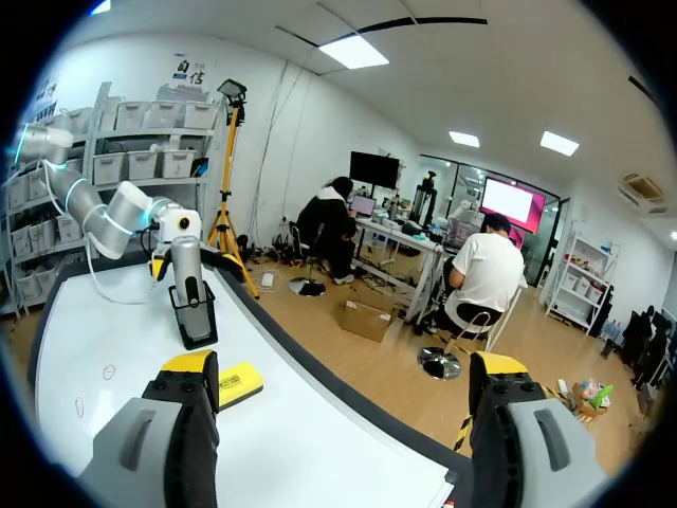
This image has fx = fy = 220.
Weighing the probe at (187, 277) against the point at (468, 384) for camera distance, the nearer is the probe at (187, 277).
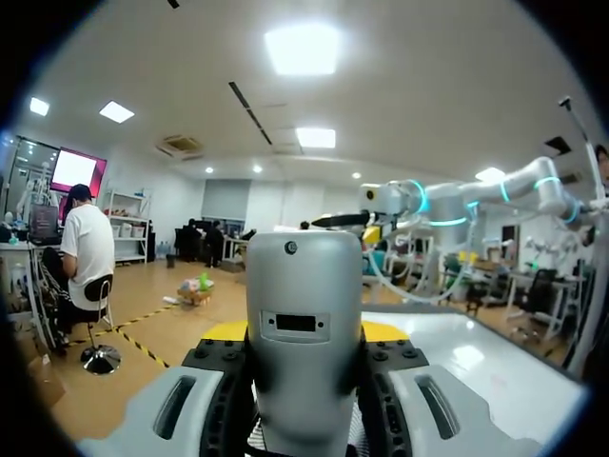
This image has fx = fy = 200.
Weighing the grey inspection probe at (303, 285) against the point at (225, 87) for camera distance, the nearer is the grey inspection probe at (303, 285).
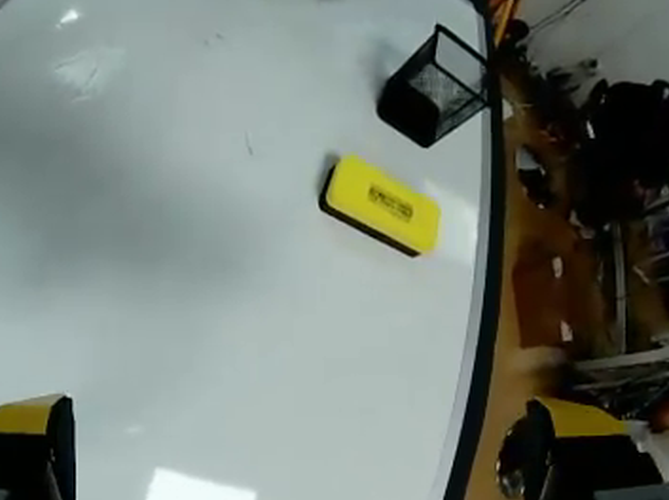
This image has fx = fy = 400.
Weighing the eraser at (381, 205) against the point at (186, 190) for camera distance, the nearer is the point at (186, 190).
